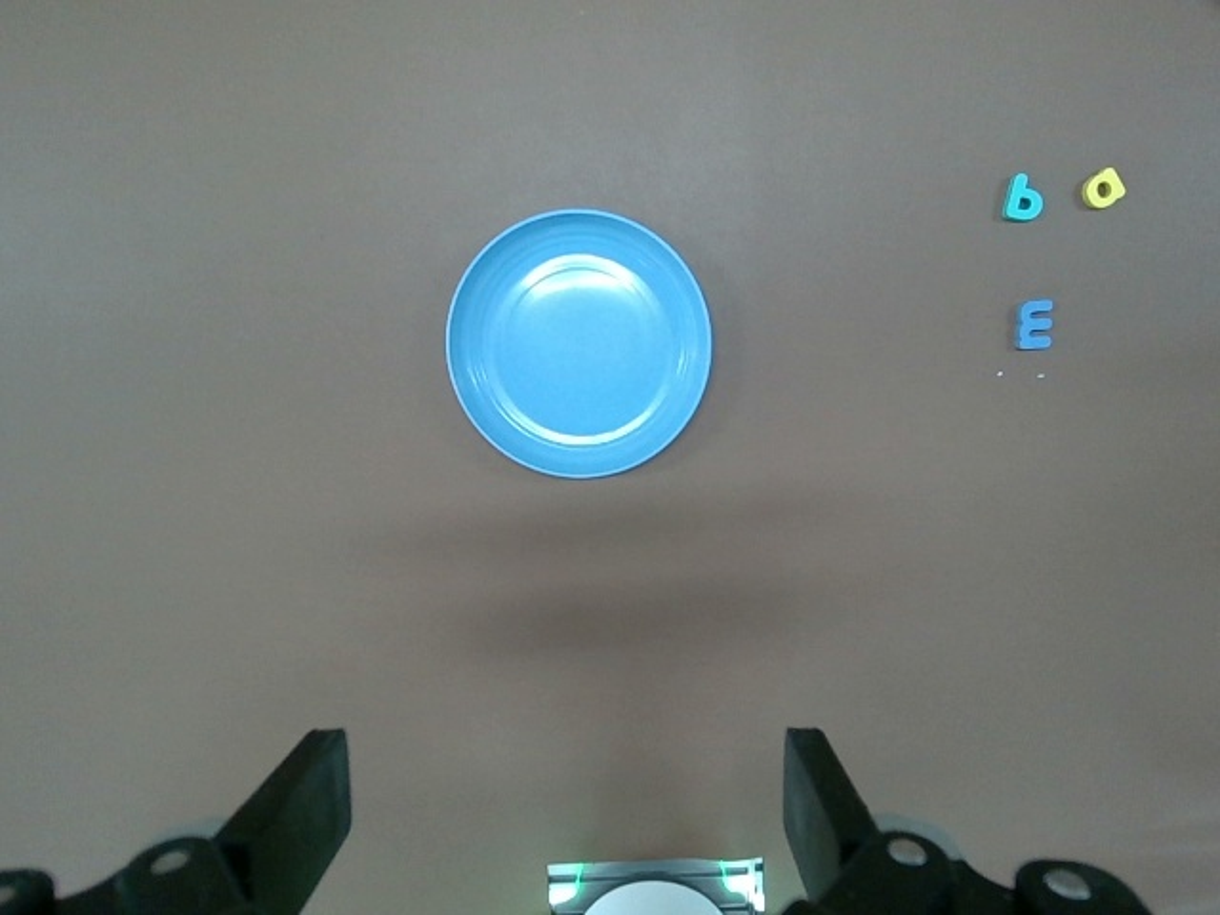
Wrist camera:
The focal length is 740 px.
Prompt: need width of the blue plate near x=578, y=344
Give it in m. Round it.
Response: 0.20 m wide.

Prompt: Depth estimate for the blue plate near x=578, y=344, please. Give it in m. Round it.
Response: Approximately 0.57 m.

